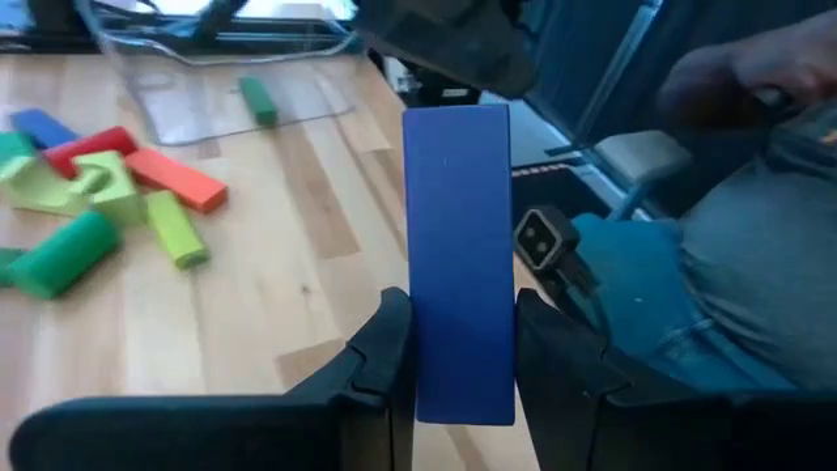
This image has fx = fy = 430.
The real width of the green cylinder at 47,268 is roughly 0.031 m.
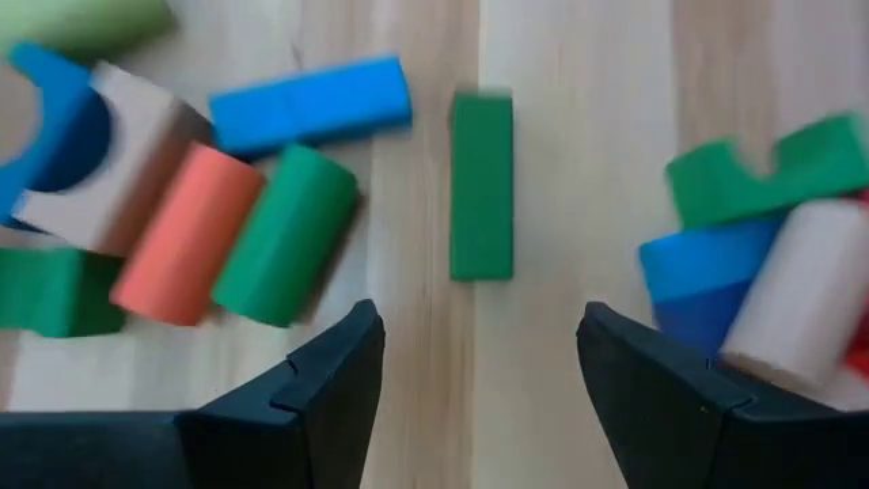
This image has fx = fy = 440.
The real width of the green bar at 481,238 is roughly 0.024 m.
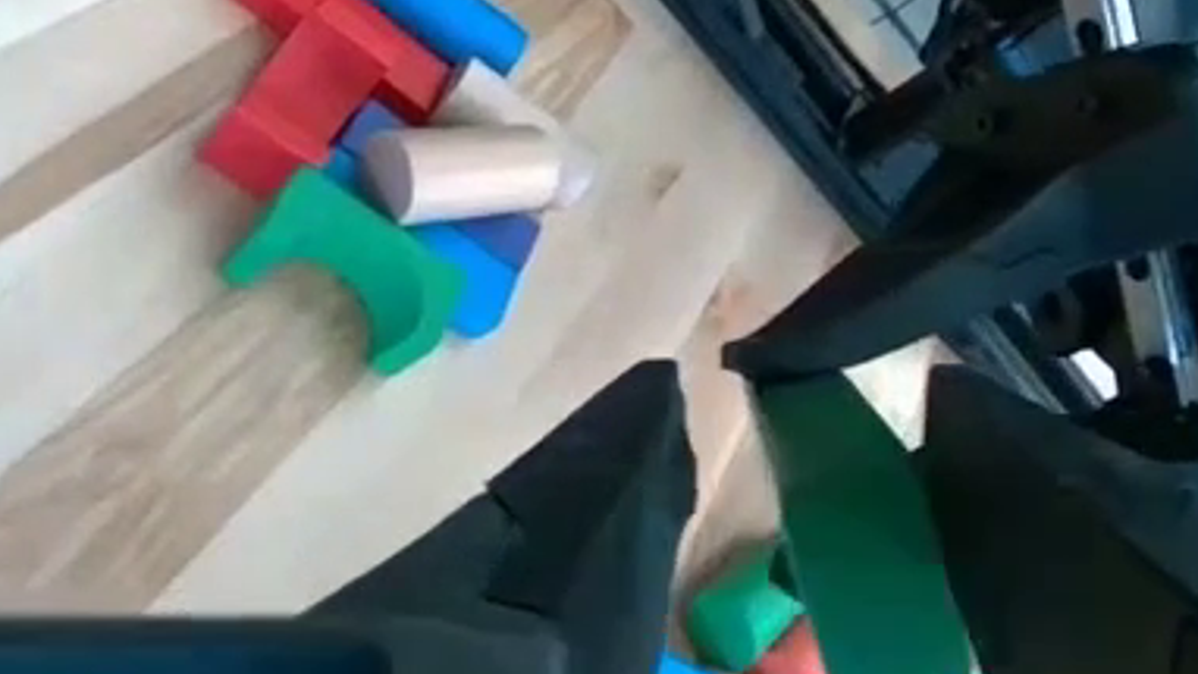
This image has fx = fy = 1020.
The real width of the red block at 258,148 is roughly 0.025 m.
